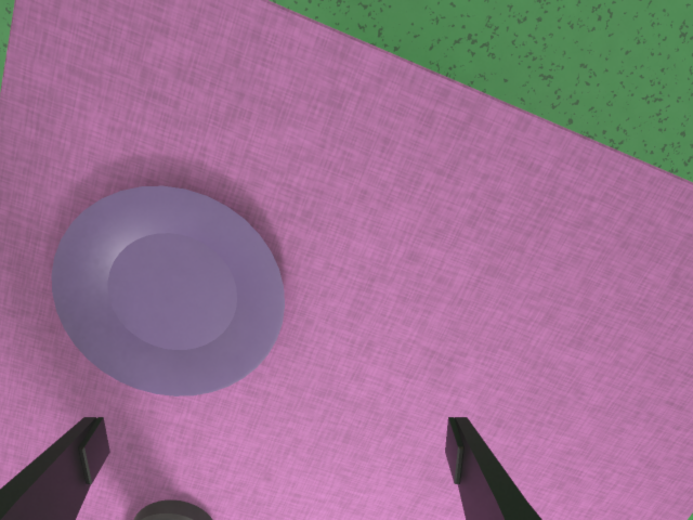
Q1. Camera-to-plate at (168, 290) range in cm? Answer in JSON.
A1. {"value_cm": 44.0}

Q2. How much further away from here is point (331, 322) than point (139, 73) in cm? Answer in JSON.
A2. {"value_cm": 8.0}

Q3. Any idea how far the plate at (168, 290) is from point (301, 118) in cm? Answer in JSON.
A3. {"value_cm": 18.4}

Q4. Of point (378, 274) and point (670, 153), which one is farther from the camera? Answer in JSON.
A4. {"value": "point (670, 153)"}

